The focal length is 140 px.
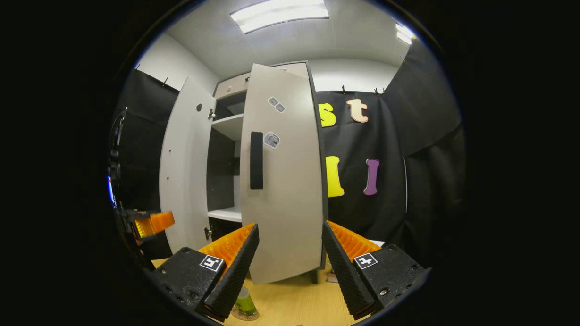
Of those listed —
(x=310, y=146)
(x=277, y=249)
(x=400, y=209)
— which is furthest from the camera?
(x=400, y=209)

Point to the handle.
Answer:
(256, 160)

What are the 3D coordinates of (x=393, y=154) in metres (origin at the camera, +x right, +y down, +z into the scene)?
(0.769, -0.094, 0.833)

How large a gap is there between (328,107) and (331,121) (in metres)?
0.139

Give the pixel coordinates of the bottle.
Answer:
[244, 304]

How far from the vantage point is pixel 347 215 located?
819 millimetres

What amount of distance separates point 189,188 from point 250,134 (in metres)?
0.350

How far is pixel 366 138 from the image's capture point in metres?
0.889

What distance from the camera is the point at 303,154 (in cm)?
38.1

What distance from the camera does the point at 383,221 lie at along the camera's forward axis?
0.767 meters

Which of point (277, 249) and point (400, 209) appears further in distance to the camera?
point (400, 209)

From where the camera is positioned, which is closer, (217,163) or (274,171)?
(274,171)

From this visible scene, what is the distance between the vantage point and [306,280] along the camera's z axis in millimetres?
345

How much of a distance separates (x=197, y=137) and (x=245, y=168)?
35.0 centimetres

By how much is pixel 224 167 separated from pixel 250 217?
48.9 cm

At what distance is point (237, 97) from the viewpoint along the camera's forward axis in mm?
584

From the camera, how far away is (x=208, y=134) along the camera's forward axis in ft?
1.792

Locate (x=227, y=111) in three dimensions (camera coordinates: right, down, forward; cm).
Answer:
(-33.4, -32.5, 67.0)

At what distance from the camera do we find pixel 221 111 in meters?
0.613
